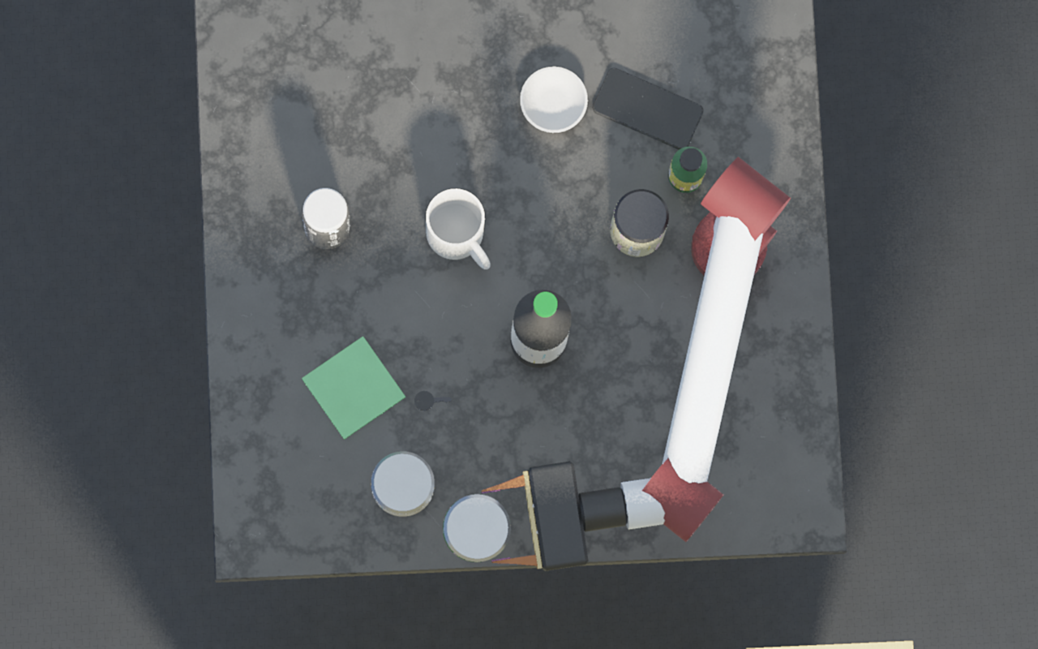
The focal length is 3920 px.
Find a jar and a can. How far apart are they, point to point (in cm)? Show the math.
Jar: at (326, 218), depth ≈ 522.9 cm
Can: at (402, 483), depth ≈ 527.1 cm
Offset across the image ≈ 36.9 cm
Depth offset = 527.1 - 522.9 = 4.2 cm
Distance = √(offset across the image² + depth offset²) = √(36.9² + 4.2²) = 37.1 cm
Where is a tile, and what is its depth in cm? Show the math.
Pixel: (353, 388)
Edge pixels: (332, 357), (375, 418)
Apparent size = √((375 - 332)² + (418 - 357)²) = 75 px
True size ≈ 10.1 cm
Distance = focal length × true size / apparent size = 3920 × 10.1 / 75 = 527.9 cm
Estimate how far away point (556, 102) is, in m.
5.393
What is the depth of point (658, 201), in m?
5.266
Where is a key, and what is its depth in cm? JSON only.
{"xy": [428, 400], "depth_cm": 532.2}
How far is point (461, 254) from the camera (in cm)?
532.4
